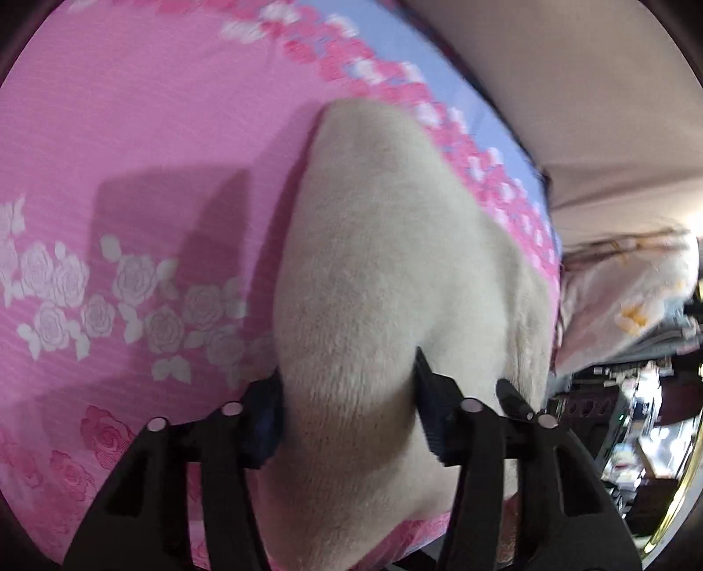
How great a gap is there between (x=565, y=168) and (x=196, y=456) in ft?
2.455

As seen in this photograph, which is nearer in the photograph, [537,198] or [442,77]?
[442,77]

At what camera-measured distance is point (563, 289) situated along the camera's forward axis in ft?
2.401

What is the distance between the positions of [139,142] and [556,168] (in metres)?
0.746

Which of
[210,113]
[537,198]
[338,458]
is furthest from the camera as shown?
[537,198]

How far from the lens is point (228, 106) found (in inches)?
5.88

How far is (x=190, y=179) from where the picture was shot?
5.43 inches

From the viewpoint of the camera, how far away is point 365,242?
0.444 ft

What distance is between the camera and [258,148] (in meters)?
0.164

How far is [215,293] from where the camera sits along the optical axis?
0.148 meters

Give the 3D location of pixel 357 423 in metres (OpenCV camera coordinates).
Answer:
(0.003, 0.055, 0.101)

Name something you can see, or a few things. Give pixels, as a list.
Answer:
- pink rose-print bedsheet (132, 176)

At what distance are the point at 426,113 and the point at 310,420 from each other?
1.088 ft

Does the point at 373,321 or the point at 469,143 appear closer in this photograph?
the point at 373,321

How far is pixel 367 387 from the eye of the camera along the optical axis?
105mm

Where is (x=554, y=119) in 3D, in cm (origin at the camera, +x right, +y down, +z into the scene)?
(39.6, -32.8, 33.5)

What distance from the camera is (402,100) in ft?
0.815

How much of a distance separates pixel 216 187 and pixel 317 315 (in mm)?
107
